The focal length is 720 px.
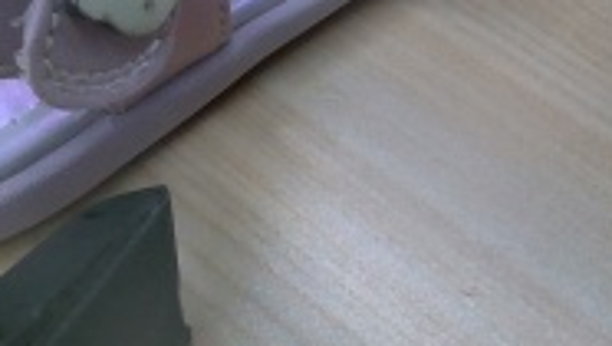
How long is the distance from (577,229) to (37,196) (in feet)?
0.255

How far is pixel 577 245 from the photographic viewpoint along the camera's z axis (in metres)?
0.101

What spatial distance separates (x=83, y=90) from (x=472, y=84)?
0.062 m

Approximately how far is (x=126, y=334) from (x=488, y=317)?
1.92 inches

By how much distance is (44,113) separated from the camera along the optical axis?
0.342 feet

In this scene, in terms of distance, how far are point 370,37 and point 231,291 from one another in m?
0.050

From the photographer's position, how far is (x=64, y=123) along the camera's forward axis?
0.104m

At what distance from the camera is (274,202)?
0.111m

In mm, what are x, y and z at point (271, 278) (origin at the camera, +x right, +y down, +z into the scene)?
(-5, 15, 105)

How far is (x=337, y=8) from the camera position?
12.9cm

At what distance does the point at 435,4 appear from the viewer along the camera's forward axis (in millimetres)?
127

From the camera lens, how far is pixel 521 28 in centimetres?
12.2

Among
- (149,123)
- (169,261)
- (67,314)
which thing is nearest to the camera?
(67,314)

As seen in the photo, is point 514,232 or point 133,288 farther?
point 514,232

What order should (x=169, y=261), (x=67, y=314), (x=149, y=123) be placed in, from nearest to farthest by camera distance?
(x=67, y=314) → (x=169, y=261) → (x=149, y=123)

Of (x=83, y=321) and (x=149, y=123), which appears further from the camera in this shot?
(x=149, y=123)

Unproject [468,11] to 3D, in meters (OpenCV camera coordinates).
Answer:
(0.029, -0.029, 0.125)

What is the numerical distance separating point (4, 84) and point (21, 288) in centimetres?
4.7

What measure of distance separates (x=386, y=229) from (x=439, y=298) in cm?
1.3

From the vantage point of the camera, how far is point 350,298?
0.336 feet

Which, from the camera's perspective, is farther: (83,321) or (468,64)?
(468,64)

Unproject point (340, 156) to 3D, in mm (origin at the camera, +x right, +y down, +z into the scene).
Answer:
(6, -3, 114)

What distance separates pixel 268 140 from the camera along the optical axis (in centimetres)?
11.7
